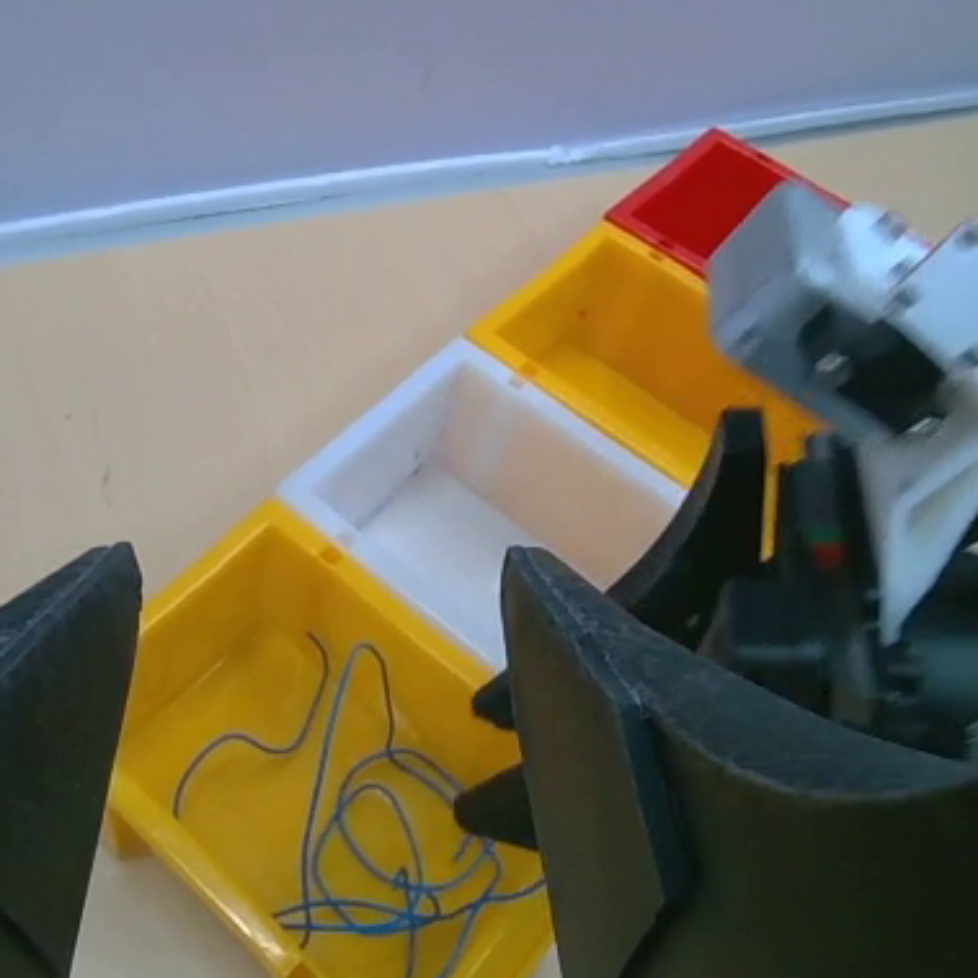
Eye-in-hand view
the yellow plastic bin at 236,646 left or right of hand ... Left
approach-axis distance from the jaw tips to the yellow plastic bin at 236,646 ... 12.1 centimeters
